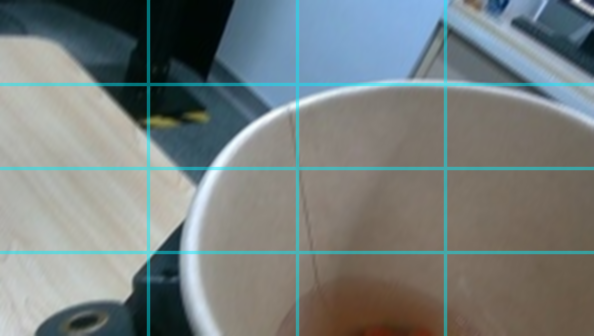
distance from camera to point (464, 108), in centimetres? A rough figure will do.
10 cm
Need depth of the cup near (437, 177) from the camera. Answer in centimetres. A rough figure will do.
11 cm
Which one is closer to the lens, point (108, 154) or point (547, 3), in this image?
point (108, 154)
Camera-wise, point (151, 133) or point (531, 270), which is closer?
point (531, 270)
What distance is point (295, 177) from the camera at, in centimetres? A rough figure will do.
10 cm
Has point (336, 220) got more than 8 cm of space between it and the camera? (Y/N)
Y
